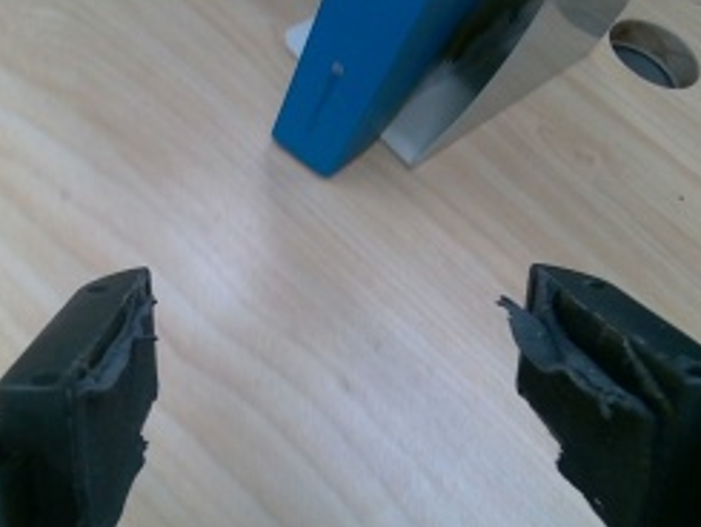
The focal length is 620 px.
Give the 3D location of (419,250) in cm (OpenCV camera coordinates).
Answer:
(2.4, -0.5, 23.2)

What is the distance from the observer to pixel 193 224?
21.1 cm

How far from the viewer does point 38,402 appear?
0.063m

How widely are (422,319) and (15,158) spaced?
5.95 inches

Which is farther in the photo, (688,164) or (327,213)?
(688,164)

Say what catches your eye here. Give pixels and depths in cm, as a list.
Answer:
- blue book [413, 18]: 18.0 cm

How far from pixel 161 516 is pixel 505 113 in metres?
0.214

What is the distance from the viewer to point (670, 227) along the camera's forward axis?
273 millimetres

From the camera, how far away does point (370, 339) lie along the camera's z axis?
0.684 feet

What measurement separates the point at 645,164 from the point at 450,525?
187 millimetres

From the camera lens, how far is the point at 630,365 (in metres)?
0.079

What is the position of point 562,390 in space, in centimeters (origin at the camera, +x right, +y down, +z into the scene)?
(2.9, 1.8, 8.9)

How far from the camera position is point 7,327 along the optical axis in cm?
17.6

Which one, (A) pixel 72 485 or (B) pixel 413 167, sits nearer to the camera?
(A) pixel 72 485

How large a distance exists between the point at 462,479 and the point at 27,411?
155 mm

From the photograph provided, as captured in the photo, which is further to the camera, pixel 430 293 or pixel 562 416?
pixel 430 293

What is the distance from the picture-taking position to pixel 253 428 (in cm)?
18.3

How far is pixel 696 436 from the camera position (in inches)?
2.82
